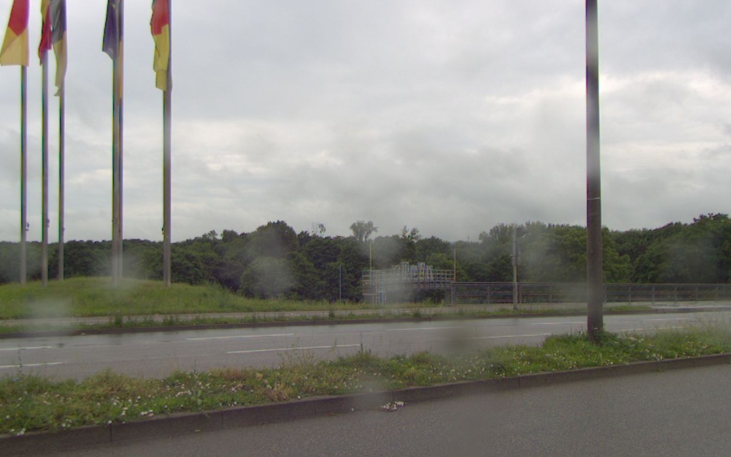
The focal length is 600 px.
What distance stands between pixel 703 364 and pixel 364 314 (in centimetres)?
1292

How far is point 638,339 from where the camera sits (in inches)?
390

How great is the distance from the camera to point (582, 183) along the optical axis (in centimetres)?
1005

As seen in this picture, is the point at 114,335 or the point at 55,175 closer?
the point at 114,335

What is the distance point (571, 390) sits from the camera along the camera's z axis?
283 inches

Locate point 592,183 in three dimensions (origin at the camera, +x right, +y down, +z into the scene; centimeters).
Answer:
(358, -66, 1011)

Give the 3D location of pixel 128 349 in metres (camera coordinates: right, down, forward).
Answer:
(-4.44, 2.18, 10.80)

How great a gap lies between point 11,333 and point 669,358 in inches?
598

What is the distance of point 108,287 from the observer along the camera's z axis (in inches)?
1076

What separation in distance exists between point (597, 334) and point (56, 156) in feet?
111

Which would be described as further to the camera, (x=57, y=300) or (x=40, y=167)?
(x=40, y=167)

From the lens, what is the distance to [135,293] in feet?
79.7

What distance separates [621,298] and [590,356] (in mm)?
23605

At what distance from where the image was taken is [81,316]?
660 inches

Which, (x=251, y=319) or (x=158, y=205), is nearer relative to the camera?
(x=251, y=319)

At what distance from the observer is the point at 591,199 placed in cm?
1008

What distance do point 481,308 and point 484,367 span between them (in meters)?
17.6

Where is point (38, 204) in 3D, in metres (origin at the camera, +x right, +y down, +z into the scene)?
(-16.34, -1.18, 28.73)

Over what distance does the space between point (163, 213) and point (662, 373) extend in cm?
3157

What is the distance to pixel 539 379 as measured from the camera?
25.9ft

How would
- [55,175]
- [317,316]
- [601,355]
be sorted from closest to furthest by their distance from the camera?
1. [601,355]
2. [317,316]
3. [55,175]

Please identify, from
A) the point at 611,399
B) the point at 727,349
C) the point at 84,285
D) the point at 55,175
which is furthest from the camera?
the point at 55,175

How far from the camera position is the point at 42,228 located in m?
28.7
